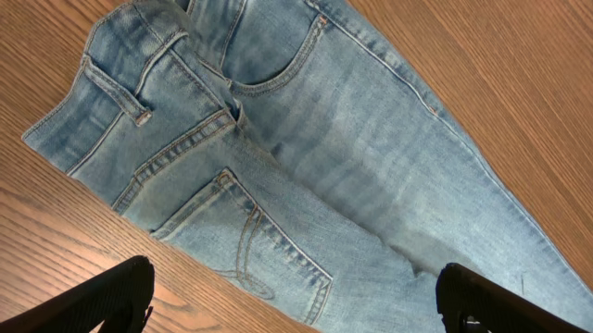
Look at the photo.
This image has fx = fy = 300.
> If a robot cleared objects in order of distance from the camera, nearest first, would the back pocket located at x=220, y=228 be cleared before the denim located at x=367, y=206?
yes
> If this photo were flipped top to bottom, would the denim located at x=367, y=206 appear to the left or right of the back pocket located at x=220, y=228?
right
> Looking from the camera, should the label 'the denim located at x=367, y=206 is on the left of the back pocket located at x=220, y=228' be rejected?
yes
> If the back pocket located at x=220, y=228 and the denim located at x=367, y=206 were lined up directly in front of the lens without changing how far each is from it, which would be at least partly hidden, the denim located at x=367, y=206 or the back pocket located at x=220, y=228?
the denim
